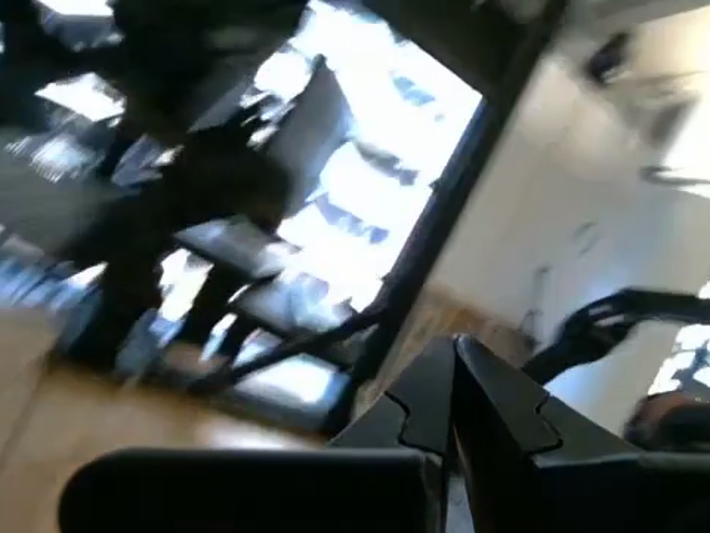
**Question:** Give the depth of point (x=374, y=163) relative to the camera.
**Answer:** 351.6 cm.

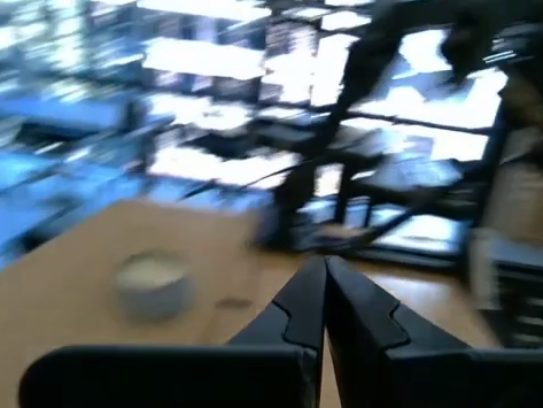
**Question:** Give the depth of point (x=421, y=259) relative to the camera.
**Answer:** 75.8 cm.

